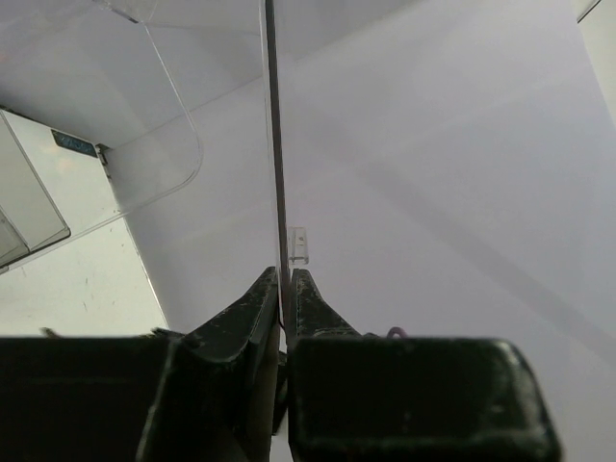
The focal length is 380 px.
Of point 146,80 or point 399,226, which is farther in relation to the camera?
point 399,226

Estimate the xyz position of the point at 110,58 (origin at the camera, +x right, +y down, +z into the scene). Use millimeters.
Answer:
(-291, -270, 571)

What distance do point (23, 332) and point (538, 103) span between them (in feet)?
2.984

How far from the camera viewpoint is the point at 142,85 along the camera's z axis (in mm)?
668

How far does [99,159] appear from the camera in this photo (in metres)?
0.776

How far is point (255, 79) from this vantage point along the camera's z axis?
79.6cm

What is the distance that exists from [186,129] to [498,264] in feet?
2.292

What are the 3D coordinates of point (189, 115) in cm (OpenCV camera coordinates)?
(-24.2, -25.9, 81.7)

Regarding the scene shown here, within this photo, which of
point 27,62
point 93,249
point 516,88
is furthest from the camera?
point 516,88

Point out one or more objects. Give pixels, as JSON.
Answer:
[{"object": "raised clear lid", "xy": [273, 136]}]

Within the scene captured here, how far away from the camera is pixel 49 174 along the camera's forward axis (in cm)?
61.5

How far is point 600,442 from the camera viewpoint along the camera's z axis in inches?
27.57

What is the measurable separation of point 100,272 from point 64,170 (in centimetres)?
19.3

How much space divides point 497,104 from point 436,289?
37.6cm

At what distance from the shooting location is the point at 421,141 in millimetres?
746

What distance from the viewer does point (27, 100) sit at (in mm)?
589

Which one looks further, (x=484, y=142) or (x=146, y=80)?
(x=484, y=142)

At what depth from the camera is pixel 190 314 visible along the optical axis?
82.5 cm
